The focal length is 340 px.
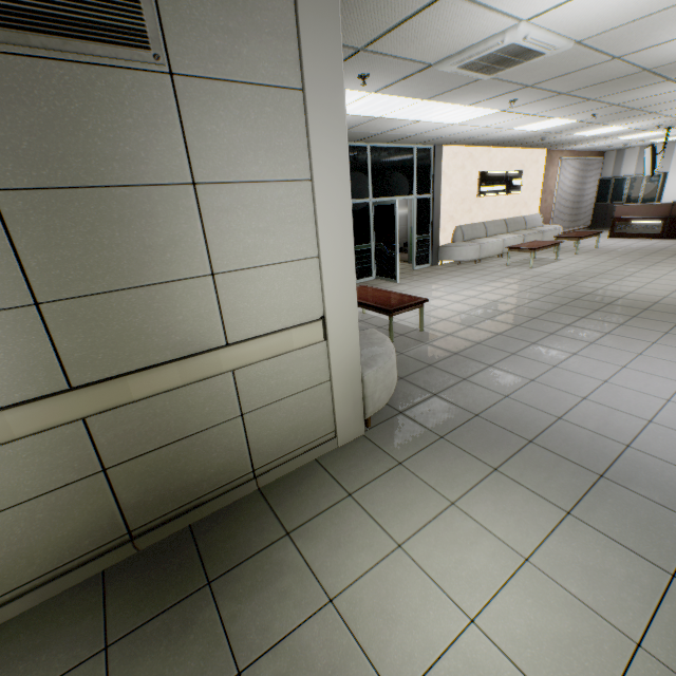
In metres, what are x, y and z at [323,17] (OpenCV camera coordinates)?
(-0.08, -1.85, 1.95)

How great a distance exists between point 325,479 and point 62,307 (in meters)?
1.99

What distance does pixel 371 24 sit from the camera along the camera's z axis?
9.04 ft

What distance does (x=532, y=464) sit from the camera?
257cm

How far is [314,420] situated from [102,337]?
61.7 inches

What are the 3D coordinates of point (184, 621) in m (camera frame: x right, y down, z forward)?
(-0.80, 1.47, 1.75)

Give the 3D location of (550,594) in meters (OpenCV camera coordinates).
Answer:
(1.09, 1.32, 1.74)

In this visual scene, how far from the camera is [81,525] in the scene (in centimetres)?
193

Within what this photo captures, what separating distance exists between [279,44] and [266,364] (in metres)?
1.88

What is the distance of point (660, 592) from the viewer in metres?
1.71

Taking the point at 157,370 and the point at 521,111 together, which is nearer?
the point at 157,370

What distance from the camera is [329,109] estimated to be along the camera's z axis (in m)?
2.10

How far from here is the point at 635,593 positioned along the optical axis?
1.71m

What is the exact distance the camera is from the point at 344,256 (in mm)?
2453

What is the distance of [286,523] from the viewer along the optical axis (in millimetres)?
2252

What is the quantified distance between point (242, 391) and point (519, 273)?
8.52 metres

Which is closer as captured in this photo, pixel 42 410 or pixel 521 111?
pixel 42 410

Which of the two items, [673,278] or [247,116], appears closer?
[247,116]

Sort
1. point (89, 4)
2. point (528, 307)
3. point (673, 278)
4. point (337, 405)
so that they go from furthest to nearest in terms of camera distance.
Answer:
point (673, 278) → point (528, 307) → point (337, 405) → point (89, 4)

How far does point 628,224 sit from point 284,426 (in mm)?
15526

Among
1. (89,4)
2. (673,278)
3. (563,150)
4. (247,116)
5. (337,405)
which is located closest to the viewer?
(89,4)

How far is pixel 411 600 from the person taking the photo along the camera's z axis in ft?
5.78

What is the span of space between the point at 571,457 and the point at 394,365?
1.56 meters
